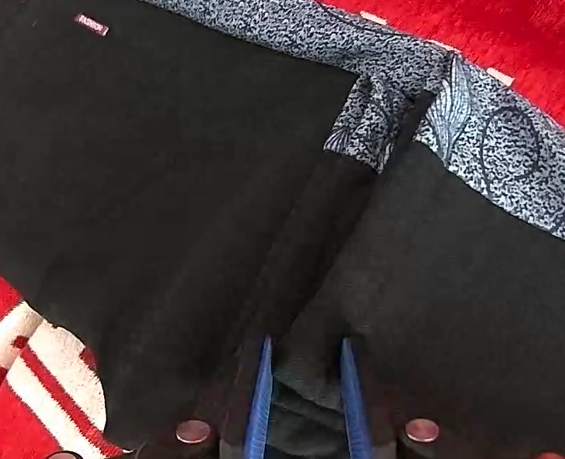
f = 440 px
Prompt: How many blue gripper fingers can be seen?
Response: There are two blue gripper fingers.

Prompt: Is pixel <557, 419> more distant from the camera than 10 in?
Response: no

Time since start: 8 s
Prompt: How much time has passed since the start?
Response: 8 seconds

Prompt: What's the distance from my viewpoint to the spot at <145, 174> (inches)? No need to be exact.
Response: The depth of the spot at <145, 174> is 7 in.

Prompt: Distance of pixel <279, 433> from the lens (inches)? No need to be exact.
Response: The camera is separated from pixel <279, 433> by 5 in.

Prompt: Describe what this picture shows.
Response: A gripper with blue fingers is over a black garment with grey-blue patterned fabric, which lies on a red and cream cloth.

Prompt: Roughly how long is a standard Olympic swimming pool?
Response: 50 metres

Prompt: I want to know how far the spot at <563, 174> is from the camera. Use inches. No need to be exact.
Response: The picture puts the spot at <563, 174> at a depth of 5 in.

